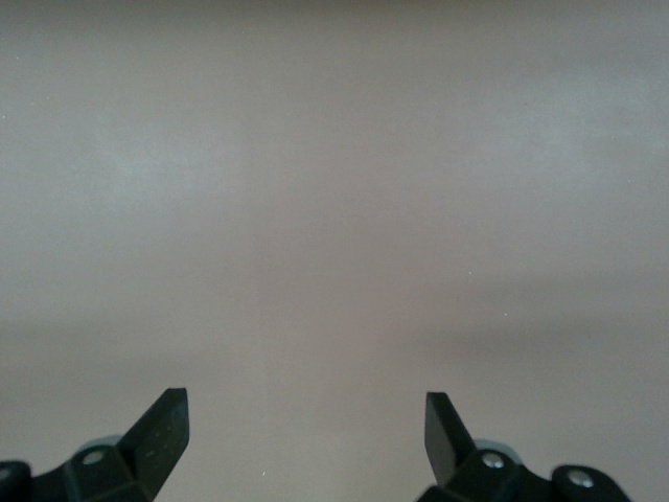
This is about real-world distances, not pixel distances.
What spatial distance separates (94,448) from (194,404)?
52.8 centimetres

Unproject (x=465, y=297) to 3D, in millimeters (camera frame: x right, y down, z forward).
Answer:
(182, 64, 572)

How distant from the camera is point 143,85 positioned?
542 millimetres

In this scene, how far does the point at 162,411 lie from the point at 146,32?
1.856 ft

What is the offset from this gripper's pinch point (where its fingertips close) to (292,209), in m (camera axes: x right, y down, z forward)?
(-0.051, -0.119, 0.396)

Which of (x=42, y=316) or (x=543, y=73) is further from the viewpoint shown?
(x=42, y=316)

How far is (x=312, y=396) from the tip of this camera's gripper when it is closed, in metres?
0.46

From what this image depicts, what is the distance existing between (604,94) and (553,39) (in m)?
0.10

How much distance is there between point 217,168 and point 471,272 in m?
0.38

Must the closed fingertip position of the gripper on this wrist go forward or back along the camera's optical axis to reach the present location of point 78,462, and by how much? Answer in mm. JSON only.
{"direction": "back", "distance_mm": 58}

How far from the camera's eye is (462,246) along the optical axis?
1.850ft

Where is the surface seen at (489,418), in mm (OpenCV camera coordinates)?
(225, 245, 593)

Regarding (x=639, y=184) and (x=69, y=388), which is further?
(x=69, y=388)

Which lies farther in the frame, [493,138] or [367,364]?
[367,364]

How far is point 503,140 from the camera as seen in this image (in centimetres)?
54.6

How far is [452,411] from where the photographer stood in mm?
129

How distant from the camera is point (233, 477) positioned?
1.999 feet

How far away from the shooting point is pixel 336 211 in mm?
560

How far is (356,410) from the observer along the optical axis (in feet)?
1.95

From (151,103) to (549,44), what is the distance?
538 mm

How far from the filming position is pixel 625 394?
1.925ft

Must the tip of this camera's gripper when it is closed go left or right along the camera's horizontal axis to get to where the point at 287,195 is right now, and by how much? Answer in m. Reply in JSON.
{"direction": "left", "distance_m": 0.057}

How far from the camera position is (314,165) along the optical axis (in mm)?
552

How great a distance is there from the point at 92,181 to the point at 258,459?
469 millimetres

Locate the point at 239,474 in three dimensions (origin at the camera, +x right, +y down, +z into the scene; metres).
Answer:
(-0.148, 0.336, 0.609)
